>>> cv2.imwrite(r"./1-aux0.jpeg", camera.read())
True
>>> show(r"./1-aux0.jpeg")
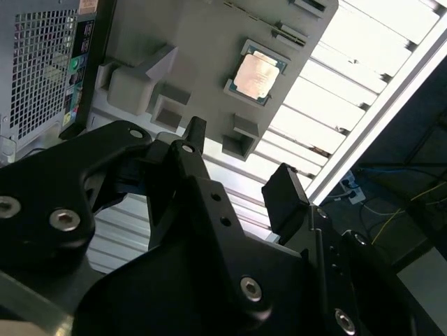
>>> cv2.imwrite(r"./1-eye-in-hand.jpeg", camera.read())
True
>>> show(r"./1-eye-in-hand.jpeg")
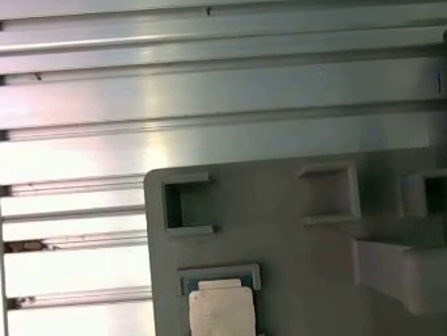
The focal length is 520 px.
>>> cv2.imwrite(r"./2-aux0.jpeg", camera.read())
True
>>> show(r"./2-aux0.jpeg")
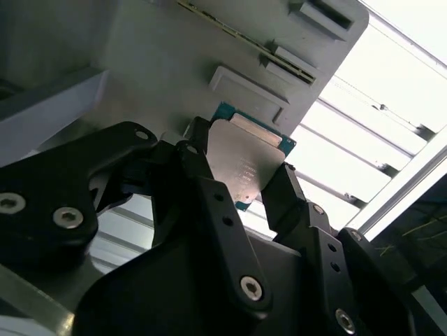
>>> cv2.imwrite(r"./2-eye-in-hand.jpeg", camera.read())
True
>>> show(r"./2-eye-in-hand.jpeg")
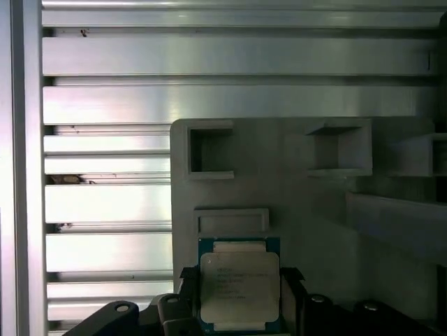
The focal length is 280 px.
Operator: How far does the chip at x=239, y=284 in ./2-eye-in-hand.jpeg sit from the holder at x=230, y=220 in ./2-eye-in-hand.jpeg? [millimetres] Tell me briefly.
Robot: The distance is about 70mm.
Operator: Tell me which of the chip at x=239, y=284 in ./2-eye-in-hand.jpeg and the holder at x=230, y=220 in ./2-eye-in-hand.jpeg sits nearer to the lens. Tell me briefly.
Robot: Looks like the chip.
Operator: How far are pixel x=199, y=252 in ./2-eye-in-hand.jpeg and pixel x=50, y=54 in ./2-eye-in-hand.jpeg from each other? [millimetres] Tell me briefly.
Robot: Looks like 201mm.
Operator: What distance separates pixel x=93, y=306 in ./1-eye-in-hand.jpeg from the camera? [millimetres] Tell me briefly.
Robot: I'd estimate 363mm.
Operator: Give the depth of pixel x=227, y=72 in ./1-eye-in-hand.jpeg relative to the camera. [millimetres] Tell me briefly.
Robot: I'd say 376mm.
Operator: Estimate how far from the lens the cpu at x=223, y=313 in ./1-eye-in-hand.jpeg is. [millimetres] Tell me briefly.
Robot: Approximately 340mm.
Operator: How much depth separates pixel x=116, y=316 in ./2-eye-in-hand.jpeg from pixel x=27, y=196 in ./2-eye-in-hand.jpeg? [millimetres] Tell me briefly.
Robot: Around 127mm deeper.
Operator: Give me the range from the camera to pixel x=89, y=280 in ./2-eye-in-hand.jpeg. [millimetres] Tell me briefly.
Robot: The depth is 225mm.
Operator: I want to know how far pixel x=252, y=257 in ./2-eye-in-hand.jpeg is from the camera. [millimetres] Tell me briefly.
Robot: 144mm or so.
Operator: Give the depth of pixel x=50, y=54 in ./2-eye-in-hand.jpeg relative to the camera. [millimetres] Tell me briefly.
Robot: It's 221mm away.
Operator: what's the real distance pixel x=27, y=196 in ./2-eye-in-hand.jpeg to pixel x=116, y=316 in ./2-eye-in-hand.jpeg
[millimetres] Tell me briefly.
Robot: 178mm
